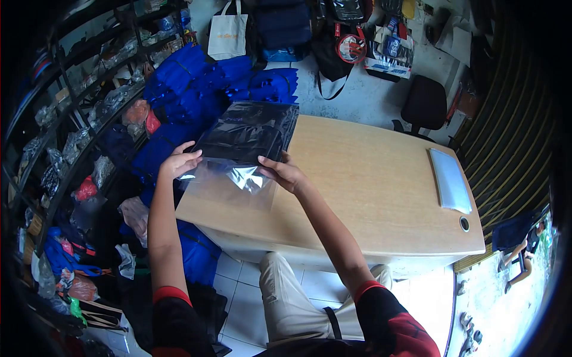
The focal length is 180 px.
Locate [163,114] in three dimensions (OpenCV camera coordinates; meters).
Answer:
(-0.830, -0.501, 0.993)

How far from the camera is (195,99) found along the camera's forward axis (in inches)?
40.63

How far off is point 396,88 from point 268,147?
139.4 centimetres

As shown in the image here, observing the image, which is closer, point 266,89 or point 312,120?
point 312,120

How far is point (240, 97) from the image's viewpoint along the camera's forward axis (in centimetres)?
92.4

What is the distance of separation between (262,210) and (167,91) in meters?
0.912

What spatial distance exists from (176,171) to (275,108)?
0.424 metres

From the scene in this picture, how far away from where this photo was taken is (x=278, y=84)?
0.845m

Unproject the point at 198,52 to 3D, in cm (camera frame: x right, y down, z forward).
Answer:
(-57.1, -90.4, 88.6)

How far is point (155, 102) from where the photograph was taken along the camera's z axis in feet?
2.866

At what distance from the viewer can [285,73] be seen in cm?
99.2

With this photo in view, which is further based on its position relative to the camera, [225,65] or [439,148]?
[225,65]

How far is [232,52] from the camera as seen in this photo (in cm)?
107.7

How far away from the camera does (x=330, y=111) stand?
1.587m

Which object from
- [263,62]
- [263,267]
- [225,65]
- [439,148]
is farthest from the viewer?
[263,62]

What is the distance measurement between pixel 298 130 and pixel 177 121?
0.905 meters

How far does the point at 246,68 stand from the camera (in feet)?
3.636

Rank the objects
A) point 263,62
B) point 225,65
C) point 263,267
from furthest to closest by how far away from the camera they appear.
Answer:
point 263,62 → point 225,65 → point 263,267

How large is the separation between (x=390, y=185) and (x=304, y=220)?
1.080 feet

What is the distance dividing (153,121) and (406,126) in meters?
2.162

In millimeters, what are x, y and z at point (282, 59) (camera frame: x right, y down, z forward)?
(-9, -959, 1136)

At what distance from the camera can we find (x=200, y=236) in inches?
32.59

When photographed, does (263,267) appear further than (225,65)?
No
